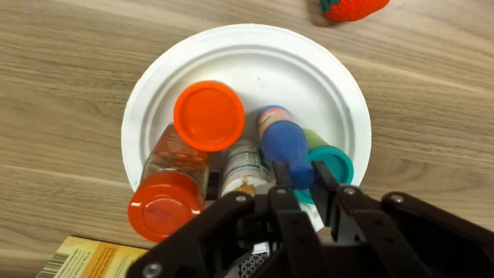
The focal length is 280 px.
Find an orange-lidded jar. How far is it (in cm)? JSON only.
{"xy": [209, 116], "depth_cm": 20.1}
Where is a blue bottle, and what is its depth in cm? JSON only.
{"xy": [285, 139], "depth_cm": 18.4}
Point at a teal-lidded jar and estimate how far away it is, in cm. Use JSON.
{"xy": [337, 162], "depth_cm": 19.9}
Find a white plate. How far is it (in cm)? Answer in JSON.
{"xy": [247, 35], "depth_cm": 21.6}
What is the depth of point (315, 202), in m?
0.159
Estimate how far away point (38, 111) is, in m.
0.251
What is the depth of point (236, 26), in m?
0.214
